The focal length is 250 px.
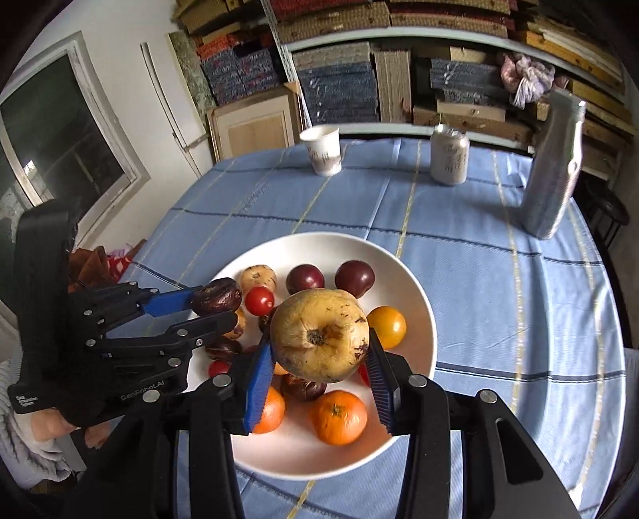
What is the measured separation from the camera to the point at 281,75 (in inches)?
40.17

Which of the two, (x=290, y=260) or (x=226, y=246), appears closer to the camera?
(x=290, y=260)

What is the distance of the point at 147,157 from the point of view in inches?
39.63

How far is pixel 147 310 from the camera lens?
156mm

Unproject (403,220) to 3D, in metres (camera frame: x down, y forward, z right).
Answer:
(-0.071, 0.323, 0.114)

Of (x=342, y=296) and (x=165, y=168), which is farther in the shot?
(x=165, y=168)

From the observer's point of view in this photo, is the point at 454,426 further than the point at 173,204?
No

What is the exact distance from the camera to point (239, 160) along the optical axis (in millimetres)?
593

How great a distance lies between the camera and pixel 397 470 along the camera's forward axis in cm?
15.0

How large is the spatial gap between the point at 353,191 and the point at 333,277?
0.186 m

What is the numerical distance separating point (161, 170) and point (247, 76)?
74.9cm

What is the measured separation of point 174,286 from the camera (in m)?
0.351

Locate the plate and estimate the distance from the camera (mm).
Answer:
[419, 303], 208 mm

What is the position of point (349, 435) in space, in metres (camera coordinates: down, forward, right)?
(0.119, 0.150, 0.020)

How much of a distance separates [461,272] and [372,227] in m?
0.136

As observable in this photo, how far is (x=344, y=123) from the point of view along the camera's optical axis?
3.778 feet

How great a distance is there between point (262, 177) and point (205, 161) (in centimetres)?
120.1

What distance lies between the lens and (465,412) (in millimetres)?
64
